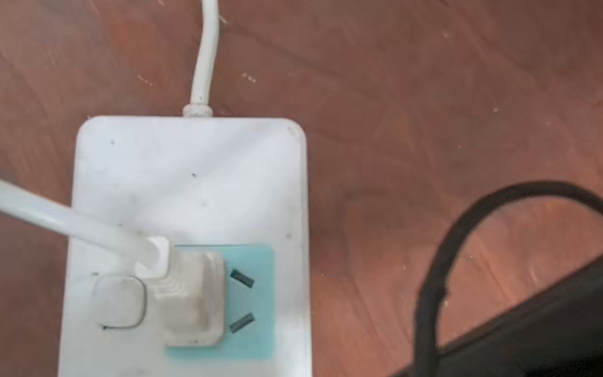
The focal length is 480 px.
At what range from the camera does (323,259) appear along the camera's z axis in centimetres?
18.6

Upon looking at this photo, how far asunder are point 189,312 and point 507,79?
0.166m

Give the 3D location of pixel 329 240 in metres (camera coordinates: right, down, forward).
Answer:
(0.011, 0.020, 0.188)

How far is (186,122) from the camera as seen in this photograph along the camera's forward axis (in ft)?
0.534

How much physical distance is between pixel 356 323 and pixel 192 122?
0.090 meters

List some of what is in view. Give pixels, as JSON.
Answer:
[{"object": "black cable", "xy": [432, 302]}]

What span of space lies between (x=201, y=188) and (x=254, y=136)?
0.078ft

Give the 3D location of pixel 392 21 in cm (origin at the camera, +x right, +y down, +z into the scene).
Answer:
(3.9, -6.6, 22.0)

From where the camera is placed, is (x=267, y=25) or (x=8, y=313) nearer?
(x=8, y=313)

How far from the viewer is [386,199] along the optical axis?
0.196 meters

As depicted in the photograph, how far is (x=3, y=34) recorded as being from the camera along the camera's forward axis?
0.203 metres

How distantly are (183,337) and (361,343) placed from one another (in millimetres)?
71

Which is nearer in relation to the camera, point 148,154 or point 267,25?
point 148,154

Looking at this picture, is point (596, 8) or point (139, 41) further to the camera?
point (596, 8)

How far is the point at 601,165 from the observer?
20.8 centimetres

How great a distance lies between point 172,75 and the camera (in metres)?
0.203

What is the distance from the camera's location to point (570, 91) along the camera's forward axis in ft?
0.712

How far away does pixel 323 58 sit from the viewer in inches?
8.34
